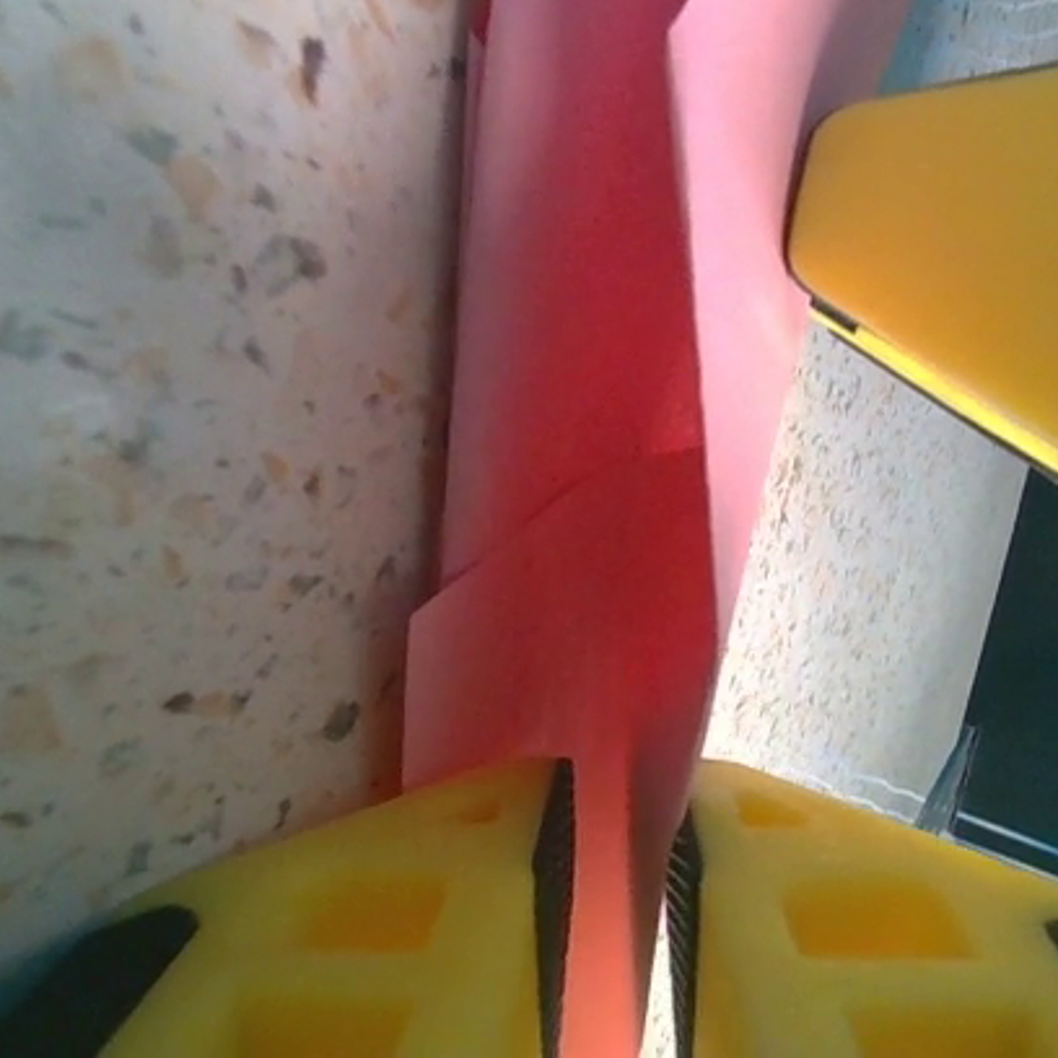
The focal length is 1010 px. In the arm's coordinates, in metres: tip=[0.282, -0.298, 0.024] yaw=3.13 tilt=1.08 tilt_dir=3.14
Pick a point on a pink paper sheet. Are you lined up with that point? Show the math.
Pink paper sheet: pixel (618, 532)
Going straight down, the gripper lands at: (482, 747)
Error right in the image ≈ 0.004 m
Error up in the image ≈ 0.026 m
Image right, in the arm's axes = (cos(yaw), sin(yaw)) = (cos(3.13), sin(3.13)) = (-1.000, 0.012)
Image up, in the arm's axes = (-sin(yaw), cos(yaw)) = (-0.012, -1.000)
Move = error right × image right + error up × image up = 0.004 × (-1.000, 0.012) + 0.026 × (-0.012, -1.000) = (-0.004, -0.026) m
Goal = tip + move = (0.282, -0.298) + (-0.004, -0.026) = (0.278, -0.324) m
Distance to move = √((-0.004)² + (-0.026)²) = 0.026 m
Lined up (within 0.02 m)? 0.026 ≥ 0.02, so no
